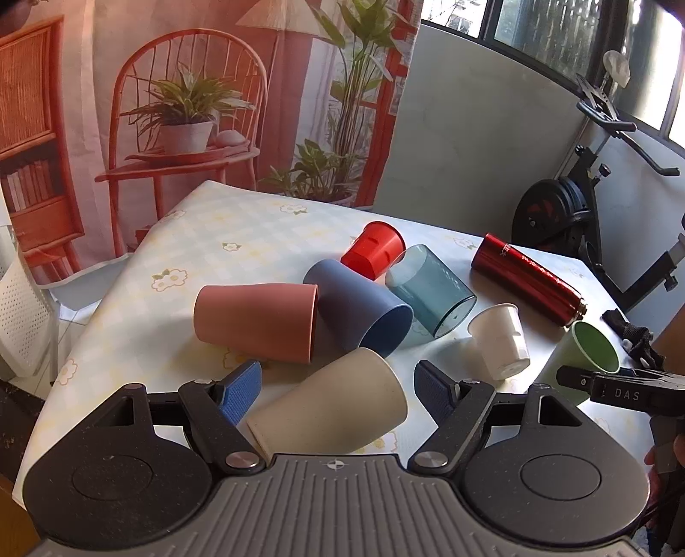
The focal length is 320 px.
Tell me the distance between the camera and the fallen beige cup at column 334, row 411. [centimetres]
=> ~19.8 centimeters
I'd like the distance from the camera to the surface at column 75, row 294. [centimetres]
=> ~74.4 centimeters
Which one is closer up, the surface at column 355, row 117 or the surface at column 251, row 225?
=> the surface at column 251, row 225
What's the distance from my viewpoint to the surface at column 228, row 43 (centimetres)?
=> ~56.2 centimeters
